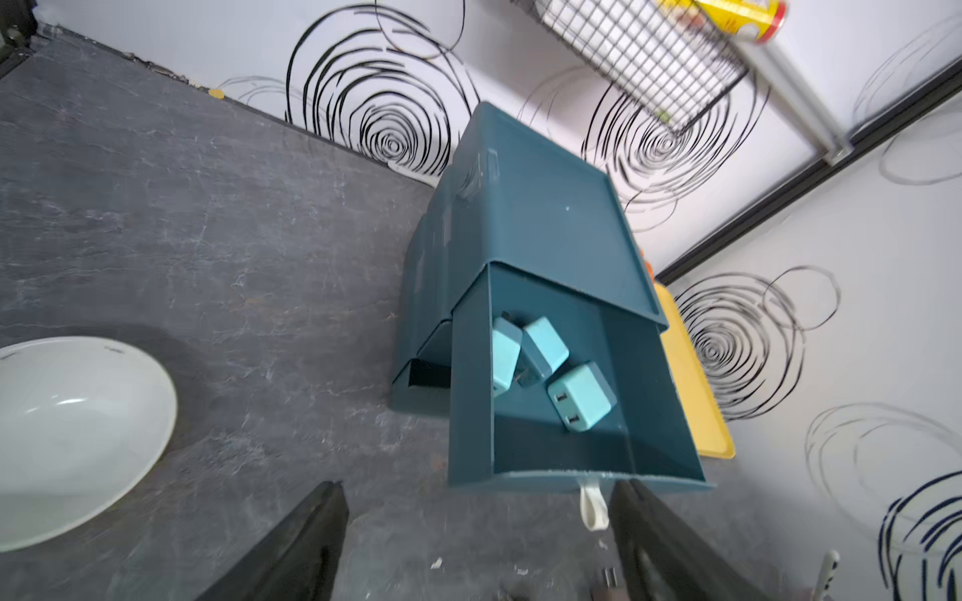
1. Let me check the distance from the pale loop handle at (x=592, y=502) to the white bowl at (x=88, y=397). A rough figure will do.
360 millimeters
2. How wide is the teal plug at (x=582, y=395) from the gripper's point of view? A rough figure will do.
50 millimeters
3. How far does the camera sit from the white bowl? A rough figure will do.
242 millimeters
